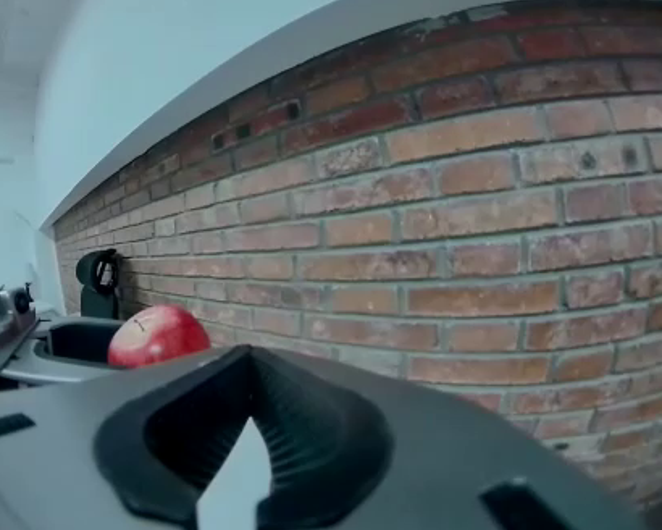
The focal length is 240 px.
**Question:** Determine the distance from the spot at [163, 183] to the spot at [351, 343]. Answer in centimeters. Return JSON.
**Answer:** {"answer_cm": 62}

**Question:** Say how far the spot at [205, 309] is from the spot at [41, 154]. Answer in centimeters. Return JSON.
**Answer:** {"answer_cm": 186}

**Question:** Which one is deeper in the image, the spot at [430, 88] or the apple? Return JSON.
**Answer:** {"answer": "spot at [430, 88]"}

